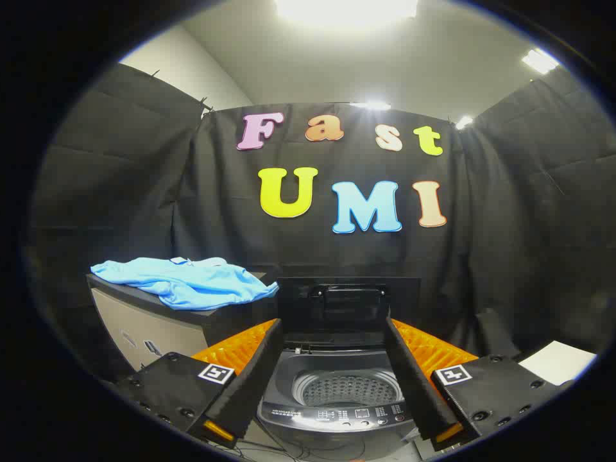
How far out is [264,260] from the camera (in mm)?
1063

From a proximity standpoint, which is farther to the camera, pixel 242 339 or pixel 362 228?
pixel 362 228

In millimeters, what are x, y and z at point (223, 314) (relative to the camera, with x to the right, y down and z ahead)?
(-129, 137, 269)

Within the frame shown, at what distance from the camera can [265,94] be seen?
2388 millimetres

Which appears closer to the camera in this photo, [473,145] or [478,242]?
[478,242]

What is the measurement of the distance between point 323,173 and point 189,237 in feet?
2.697

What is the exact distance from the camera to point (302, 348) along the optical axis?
1.458ft

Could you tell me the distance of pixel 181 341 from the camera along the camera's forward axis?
23.1cm

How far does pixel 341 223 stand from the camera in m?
1.042

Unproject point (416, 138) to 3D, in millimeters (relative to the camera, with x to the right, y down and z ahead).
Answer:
(659, -691, 1092)

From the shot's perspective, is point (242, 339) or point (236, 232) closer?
point (242, 339)

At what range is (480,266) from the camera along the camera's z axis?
0.773 m

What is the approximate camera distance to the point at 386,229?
1012 millimetres

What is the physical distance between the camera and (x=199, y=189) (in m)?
1.041

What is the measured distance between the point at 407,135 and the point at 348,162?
47.9 centimetres

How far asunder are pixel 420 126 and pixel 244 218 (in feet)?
4.284

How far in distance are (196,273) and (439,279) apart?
3.688ft

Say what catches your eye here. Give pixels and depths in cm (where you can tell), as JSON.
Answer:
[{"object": "light blue garment", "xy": [187, 282], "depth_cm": 29.9}, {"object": "grey top-loading washing machine", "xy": [334, 401]}, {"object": "dark-topped cabinet", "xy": [148, 321]}]
